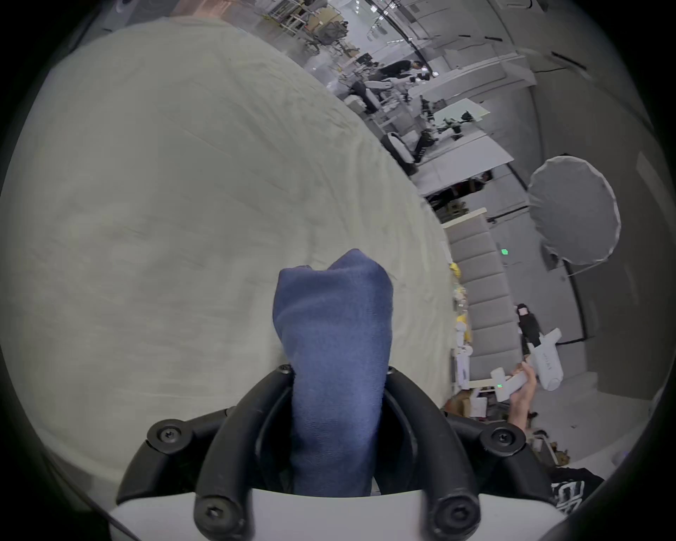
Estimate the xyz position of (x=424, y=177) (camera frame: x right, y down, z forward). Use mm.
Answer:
(1466, -1610, 2996)

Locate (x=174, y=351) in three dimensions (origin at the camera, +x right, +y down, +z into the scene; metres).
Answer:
(-0.148, 0.073, 0.132)

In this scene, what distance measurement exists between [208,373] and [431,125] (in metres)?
3.079

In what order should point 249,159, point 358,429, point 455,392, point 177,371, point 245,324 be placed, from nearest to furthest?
point 358,429
point 177,371
point 245,324
point 249,159
point 455,392

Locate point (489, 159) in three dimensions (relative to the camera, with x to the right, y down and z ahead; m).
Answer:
(2.249, -1.668, 2.116)

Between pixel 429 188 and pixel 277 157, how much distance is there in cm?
310.3

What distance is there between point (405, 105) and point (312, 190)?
4.032 m

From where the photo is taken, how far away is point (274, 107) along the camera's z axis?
1.078 feet

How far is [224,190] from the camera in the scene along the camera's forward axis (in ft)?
0.697

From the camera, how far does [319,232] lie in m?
0.324

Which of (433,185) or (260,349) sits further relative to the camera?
(433,185)

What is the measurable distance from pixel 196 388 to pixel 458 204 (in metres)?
5.199

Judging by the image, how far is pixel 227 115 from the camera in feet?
0.761

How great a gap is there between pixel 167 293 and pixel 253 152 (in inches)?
9.42

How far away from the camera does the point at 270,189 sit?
270 mm

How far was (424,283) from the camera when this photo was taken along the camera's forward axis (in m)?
0.671

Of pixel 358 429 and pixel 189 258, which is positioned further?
pixel 189 258

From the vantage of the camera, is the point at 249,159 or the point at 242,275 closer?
the point at 242,275

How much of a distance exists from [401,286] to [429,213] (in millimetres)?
888

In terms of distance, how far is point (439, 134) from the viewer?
6.889 ft

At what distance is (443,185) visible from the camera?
2581mm

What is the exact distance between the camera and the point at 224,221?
205 millimetres

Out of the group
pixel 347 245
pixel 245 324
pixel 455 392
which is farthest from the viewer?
pixel 455 392
